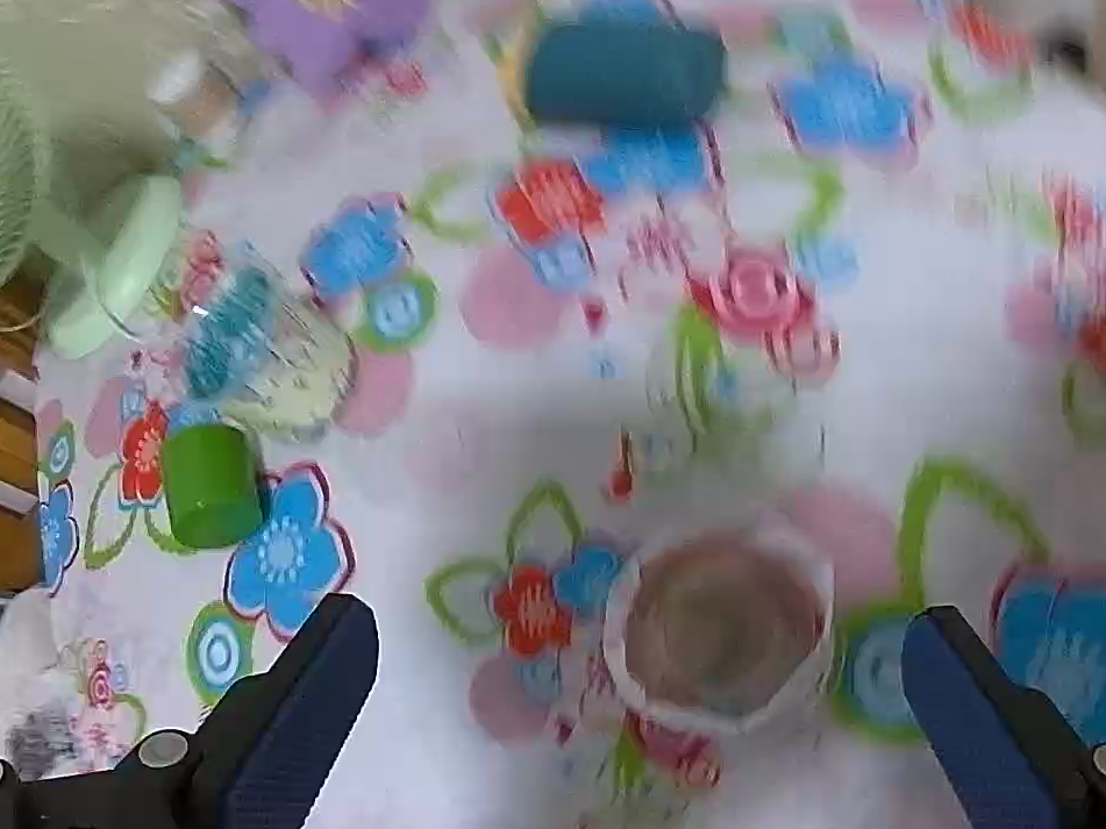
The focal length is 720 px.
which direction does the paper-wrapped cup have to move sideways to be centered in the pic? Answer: Left.
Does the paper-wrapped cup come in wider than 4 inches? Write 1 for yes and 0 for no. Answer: 0
